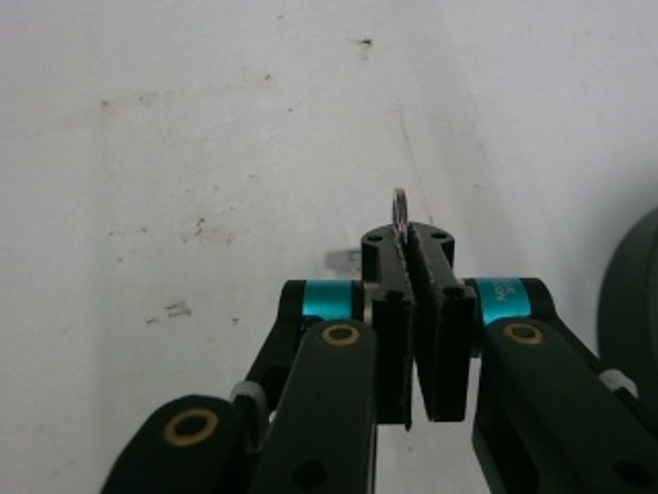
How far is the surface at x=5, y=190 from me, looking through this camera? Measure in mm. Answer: 183 mm
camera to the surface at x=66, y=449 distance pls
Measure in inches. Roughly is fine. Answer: 6 in
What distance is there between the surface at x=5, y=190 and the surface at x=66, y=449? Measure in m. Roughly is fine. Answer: 0.10 m
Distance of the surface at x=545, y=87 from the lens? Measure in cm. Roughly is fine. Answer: 20 cm
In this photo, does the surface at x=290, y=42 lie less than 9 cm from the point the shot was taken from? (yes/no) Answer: no
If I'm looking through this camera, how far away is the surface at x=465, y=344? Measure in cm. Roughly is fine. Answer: 8 cm
